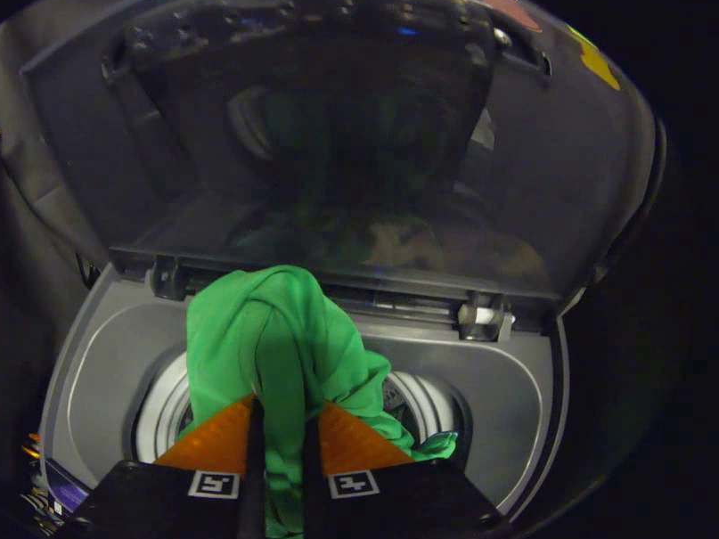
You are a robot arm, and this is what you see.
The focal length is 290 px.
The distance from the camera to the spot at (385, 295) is 7.0 inches.
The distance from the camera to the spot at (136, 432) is 6.1 inches.
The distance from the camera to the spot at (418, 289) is 7.1 inches.
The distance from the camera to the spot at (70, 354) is 5.1 inches.
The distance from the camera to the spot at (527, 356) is 6.3 inches.
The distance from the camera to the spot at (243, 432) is 3.4 inches.
